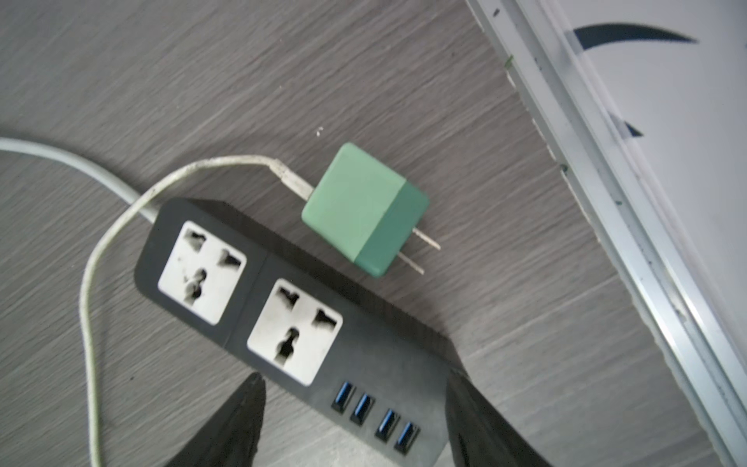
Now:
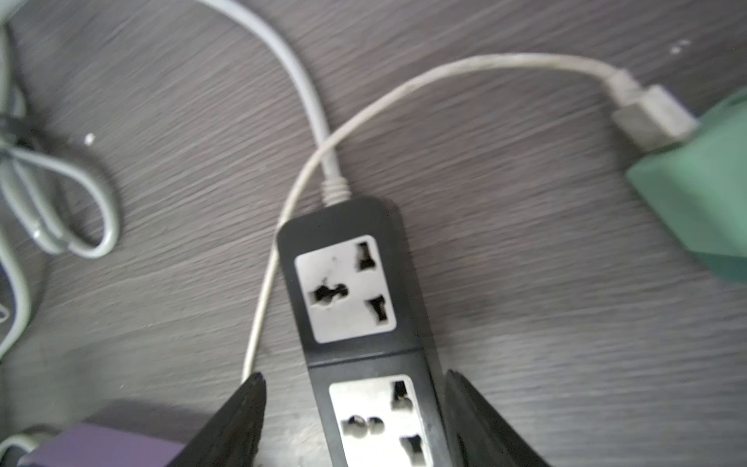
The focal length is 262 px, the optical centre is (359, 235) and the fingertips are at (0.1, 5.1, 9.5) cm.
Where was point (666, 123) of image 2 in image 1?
[297, 191]
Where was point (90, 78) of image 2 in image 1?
out of view
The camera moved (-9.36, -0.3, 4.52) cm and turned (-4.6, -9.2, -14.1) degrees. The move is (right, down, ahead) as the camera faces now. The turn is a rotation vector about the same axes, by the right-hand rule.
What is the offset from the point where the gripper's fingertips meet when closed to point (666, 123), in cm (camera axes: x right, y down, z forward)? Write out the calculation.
In image 1: (297, 191)
Lens distortion: small
Corrected for the turn = (297, 191) rotated by (4.6, 9.2, 14.1) degrees = (354, 162)
Parallax in x = 354 - 666 = -312 px
Pixels from centre = 354 - 359 = -5 px
Depth = (focal length * move right - pixels from centre * move ahead) / parallax = (262 * (-9.36) - (-5) * 4.52) / (-312) = (-2452.32 - (-22.6)) / (-312) = -2429.72 / (-312) = 7.8 cm
Right of the camera ~ 9.2 cm
Down from the camera ~ -3.1 cm
Offset = (right, down, depth) - fingertips = (9.2, -3.1, 7.8) - (0.1, 5.1, 9.5) = (9.1, -8.2, -1.7) cm
Between the fingers? no
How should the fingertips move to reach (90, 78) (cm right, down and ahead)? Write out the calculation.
In image 1: out of view, so can't triangulate
Estimated depth ~ 17.2 cm
Right of the camera ~ -17.7 cm
Down from the camera ~ -9.7 cm
Offset = (right, down, depth) - fingertips = (-17.7, -9.7, 17.2) - (0.1, 5.1, 9.5) = (-17.8, -14.8, 7.7) cm
Between the fingers? no
